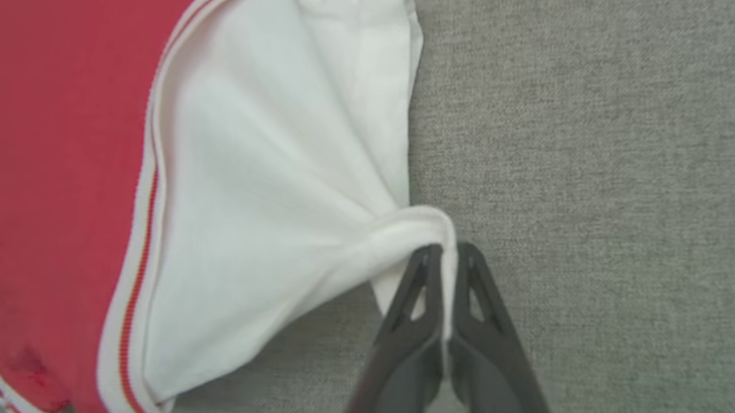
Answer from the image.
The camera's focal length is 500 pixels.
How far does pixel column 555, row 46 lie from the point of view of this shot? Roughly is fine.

16 cm

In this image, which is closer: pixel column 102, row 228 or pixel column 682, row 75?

pixel column 682, row 75

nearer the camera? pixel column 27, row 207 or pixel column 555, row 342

pixel column 555, row 342

